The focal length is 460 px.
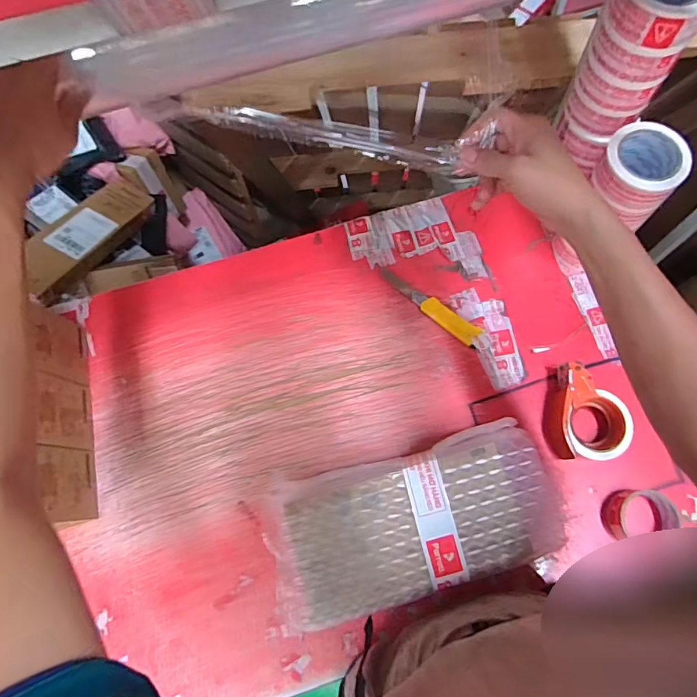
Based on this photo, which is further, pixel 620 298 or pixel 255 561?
pixel 255 561

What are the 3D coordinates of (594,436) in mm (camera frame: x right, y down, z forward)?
(390, 139, 697)

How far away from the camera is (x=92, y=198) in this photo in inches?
53.43

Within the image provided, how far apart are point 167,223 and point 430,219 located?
96.7 cm

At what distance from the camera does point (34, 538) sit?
0.892 feet

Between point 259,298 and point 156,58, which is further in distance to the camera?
point 259,298

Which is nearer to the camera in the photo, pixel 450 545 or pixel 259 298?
pixel 450 545

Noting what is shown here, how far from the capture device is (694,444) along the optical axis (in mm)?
353

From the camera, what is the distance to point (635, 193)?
0.576 metres

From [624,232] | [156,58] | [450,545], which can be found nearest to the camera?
[624,232]

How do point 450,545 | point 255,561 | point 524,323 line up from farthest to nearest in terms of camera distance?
point 524,323
point 255,561
point 450,545

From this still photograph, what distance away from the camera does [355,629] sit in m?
0.674

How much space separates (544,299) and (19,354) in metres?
0.732

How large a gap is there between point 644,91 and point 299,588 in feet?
2.534

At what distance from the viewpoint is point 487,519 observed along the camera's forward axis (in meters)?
0.573

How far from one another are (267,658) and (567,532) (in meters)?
0.476

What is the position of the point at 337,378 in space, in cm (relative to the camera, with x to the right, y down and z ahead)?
(-1.6, 5.1, 78.8)

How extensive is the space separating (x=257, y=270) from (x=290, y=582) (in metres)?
0.521

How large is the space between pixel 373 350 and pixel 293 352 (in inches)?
5.49

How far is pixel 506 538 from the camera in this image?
0.567 metres

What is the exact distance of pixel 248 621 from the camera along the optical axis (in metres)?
0.693

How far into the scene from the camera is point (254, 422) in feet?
2.554

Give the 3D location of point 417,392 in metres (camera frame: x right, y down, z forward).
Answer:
(0.117, 0.074, 0.763)
